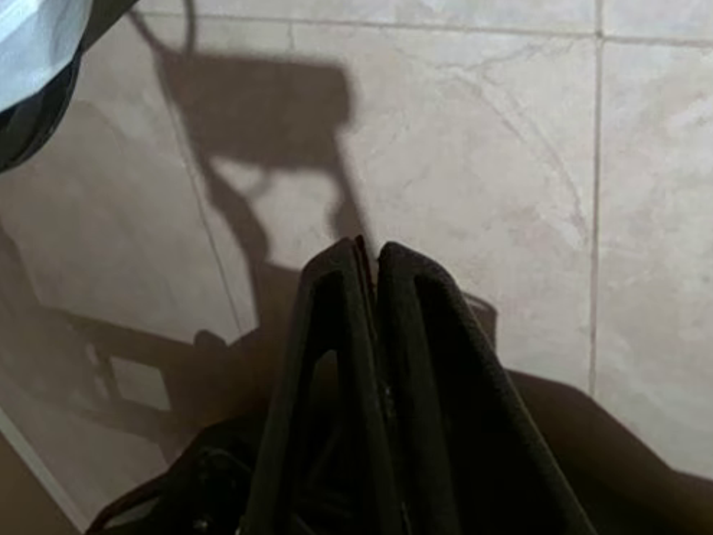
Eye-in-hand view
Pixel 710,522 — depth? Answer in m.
roughly 0.712 m
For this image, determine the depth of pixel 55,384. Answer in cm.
roughly 105.4 cm
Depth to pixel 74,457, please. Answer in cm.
roughly 116.5 cm
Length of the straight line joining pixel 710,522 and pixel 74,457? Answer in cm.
roughly 78.1 cm
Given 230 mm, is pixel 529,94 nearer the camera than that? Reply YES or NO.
NO
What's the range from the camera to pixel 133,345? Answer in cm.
roughly 91.7 cm
